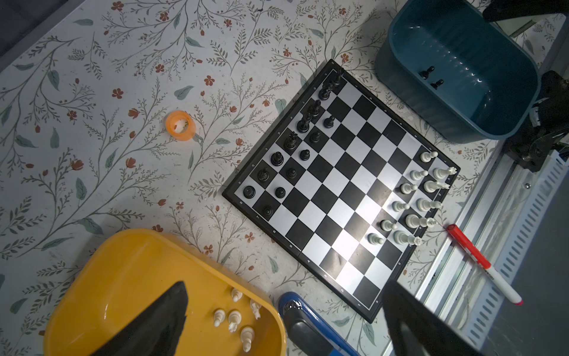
### Does hugging the right side of the frame give more or less clearance from the white chessman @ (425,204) than hugging the left side?
less

### Would pushing the white chessman toward the gripper mean moving it leftward in the camera's view?
yes

### What sign is the yellow tray @ (143,260)'s horizontal offset from centre if rightward counts as positive, negative or positive?
negative

### Which side should I shove the yellow tray @ (143,260) from, left or right, so it slides out of the frame across the closer side edge?
right

